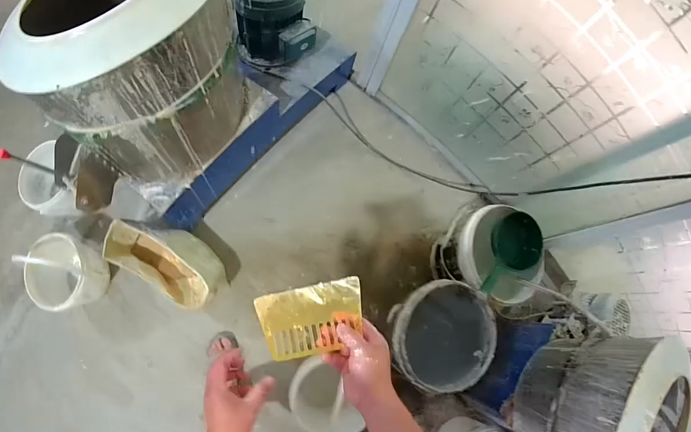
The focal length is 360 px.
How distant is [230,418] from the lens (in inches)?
15.06

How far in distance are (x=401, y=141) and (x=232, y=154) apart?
28.95 inches

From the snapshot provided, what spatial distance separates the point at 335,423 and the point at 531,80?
114.2 cm

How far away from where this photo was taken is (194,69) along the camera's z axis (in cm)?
59.8

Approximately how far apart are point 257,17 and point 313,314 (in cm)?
92.6

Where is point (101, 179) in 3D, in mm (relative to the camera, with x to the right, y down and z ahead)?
(-660, -135, 837)

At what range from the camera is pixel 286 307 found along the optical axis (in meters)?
0.509

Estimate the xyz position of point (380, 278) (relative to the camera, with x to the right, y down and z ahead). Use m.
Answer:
(0.133, 0.233, 1.354)

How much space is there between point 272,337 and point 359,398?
0.507ft

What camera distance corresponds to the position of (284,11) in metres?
1.005

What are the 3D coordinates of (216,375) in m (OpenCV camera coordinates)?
(-0.173, 0.214, 0.431)

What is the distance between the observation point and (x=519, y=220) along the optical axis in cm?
120.2

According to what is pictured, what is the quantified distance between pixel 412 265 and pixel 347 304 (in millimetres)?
922

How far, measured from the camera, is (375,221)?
4.605ft

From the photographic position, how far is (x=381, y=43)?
1.279 metres

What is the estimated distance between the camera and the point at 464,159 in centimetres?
151.6

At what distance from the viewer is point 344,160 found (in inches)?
56.08
